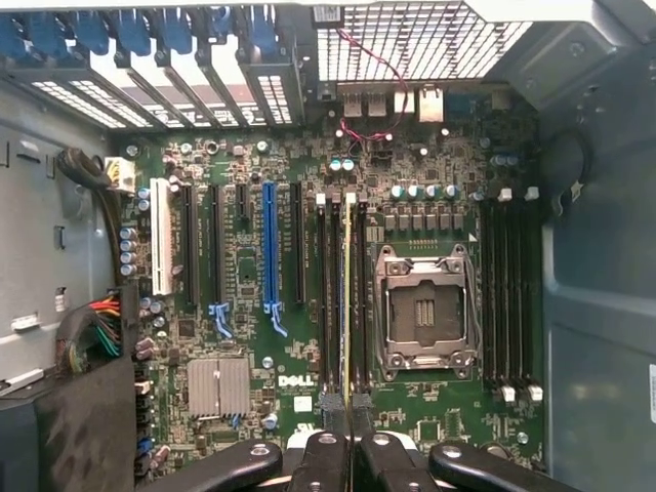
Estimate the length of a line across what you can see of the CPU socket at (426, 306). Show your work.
Actual size ≈ 8.4 cm
Edges: (425, 257), (428, 368)
Apparent size = √((428 - 425)² + (368 - 257)²) = 111 px
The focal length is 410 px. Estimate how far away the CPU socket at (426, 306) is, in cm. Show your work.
Distance = focal length · actual size / apparent size = 410 · 8.4 / 111 = 31.0 cm
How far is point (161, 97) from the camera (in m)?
0.25
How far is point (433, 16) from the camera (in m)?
0.20
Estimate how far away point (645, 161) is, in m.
0.21
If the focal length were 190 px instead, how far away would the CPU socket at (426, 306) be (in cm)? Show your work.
Distance = focal length · actual size / apparent size = 190 · 8.4 / 111 = 14.4 cm
